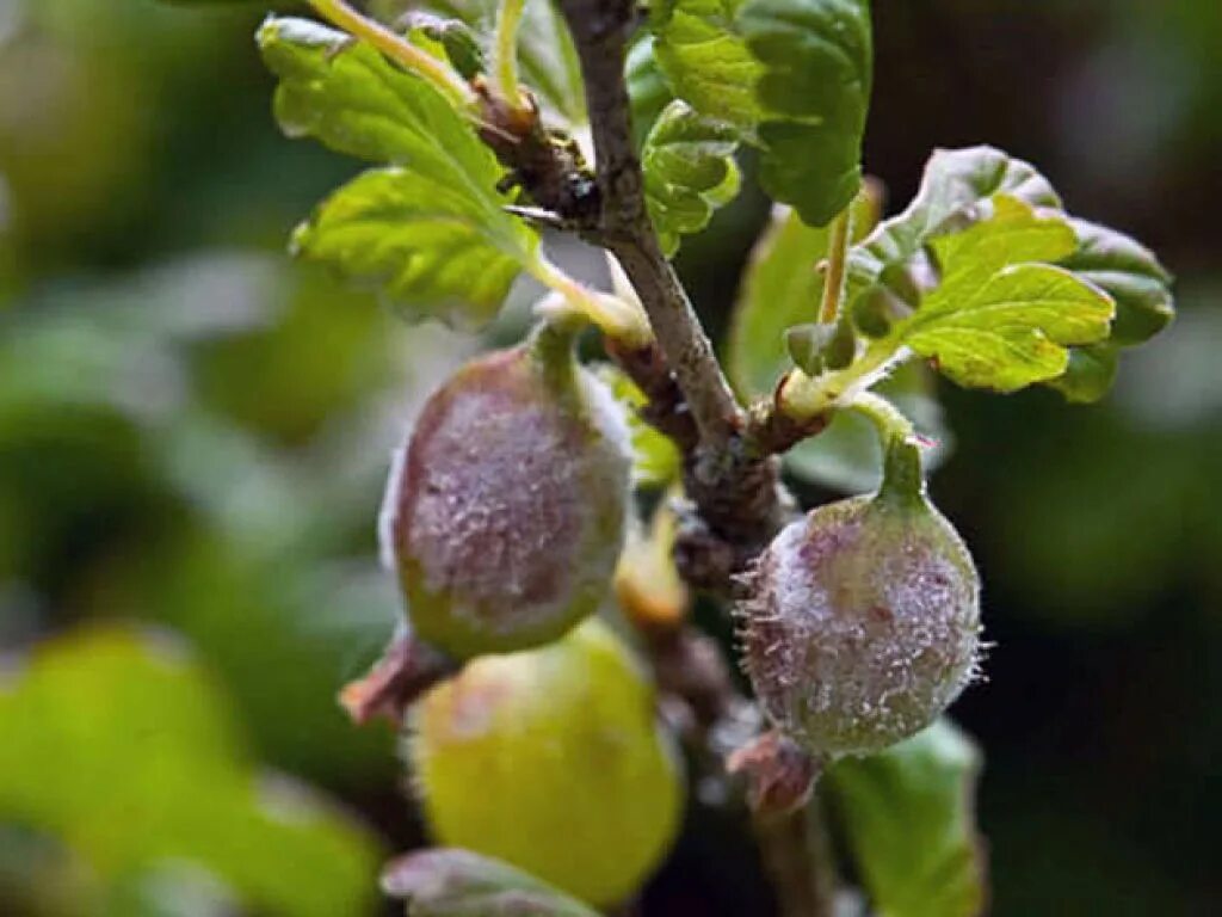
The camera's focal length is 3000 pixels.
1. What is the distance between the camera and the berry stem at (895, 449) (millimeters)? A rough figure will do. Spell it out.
one hundred forty-two millimetres
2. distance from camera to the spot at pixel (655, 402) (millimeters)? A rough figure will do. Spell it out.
one hundred fifty millimetres
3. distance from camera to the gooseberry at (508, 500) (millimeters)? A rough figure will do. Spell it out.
one hundred fifty-four millimetres
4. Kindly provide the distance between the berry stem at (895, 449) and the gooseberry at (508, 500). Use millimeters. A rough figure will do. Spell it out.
twenty-two millimetres
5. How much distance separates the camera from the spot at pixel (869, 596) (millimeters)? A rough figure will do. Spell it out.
one hundred forty-one millimetres
